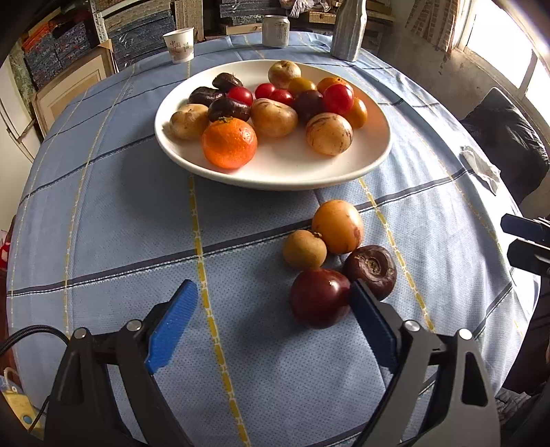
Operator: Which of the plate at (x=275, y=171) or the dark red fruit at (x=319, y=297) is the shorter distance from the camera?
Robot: dark red fruit
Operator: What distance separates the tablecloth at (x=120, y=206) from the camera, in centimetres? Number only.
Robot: 17
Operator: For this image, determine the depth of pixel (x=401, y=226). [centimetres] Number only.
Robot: 17
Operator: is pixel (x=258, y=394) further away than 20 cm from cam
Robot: no
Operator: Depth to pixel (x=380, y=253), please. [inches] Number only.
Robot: 5
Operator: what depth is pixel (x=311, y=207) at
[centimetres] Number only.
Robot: 17
